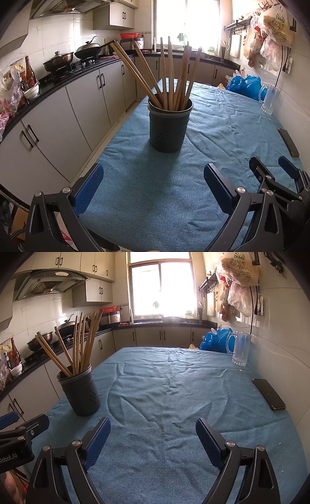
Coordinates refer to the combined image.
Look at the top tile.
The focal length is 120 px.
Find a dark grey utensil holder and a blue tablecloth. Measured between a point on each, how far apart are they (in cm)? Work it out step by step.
Dark grey utensil holder: at (168, 128), depth ≈ 20.3 cm
Blue tablecloth: at (155, 184), depth ≈ 19.0 cm
Difference across the image ≈ 9.9 cm
Depth difference = 20.3 - 19.0 = 1.3 cm
Straight-line distance = √(difference across the image² + depth difference²) = √(9.9² + 1.3²) = 10.0 cm
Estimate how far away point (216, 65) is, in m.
1.204
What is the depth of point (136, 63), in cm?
149.1
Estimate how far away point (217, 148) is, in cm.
25.5
